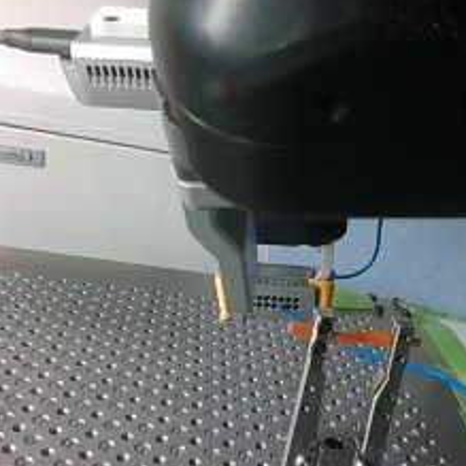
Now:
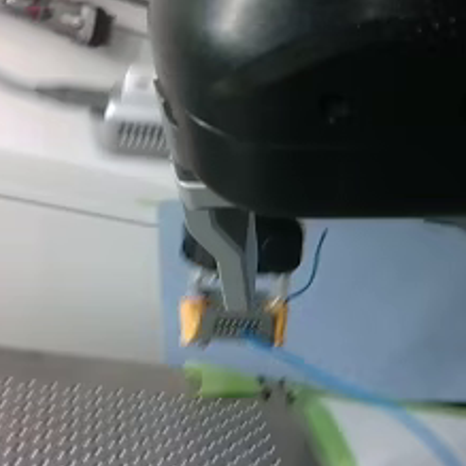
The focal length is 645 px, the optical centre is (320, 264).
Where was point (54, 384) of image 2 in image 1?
[158, 291]
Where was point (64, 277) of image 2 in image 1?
[175, 223]
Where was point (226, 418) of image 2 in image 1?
[337, 328]
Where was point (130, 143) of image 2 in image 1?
moved
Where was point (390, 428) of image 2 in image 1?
out of view
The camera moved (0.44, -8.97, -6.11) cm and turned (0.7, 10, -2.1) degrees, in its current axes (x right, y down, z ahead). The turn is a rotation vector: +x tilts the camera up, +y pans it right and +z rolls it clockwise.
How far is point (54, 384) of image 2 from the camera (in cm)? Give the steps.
In image 1: (158, 291)
Lens distortion: small
Corrected for the turn = (158, 291) rotated by (-0.7, -10, 2.1) degrees = (30, 292)
Disparity in y = 292 − 384 = -92 px
Pixels from centre = 292 − 264 = 28 px
Depth = (focal length × move down − pixels from centre × move ahead) ÷ disparity = (645 × (-8.97) − 28 × (-6.11)) ÷ (-92) = (-5785.65 − (-171.08)) ÷ (-92) = -5614.57 ÷ (-92) = 61.0 cm
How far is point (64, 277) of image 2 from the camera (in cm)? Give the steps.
In image 1: (175, 223)
Lens distortion: small
Corrected for the turn = (175, 223) rotated by (-0.7, -10, 2.1) degrees = (52, 221)
Disparity in y = 221 − 277 = -56 px
Pixels from centre = 221 − 264 = -43 px
Depth = (focal length × move down − pixels from centre × move ahead) ÷ disparity = (645 × (-8.97) − (-43) × (-6.11)) ÷ (-56) = (-5785.65 − 262.73) ÷ (-56) = -6048.38 ÷ (-56) = 108.0 cm
